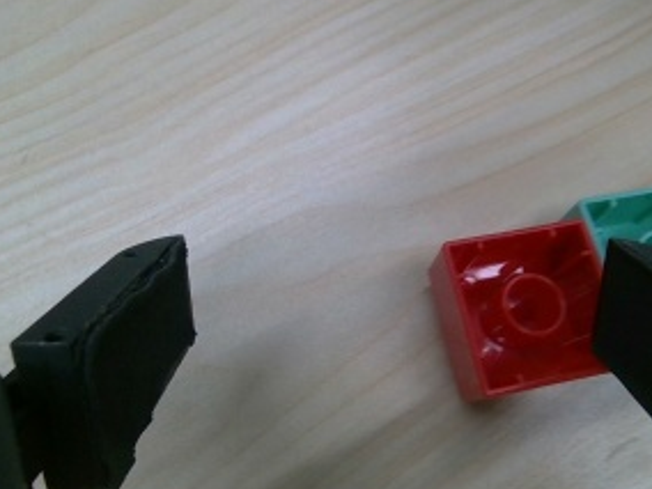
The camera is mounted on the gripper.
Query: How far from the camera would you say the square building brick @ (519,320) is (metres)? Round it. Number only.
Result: 0.10
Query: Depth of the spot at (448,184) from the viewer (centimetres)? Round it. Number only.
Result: 13
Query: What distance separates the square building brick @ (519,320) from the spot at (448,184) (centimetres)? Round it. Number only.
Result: 5
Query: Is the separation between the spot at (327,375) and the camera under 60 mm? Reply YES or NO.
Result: NO
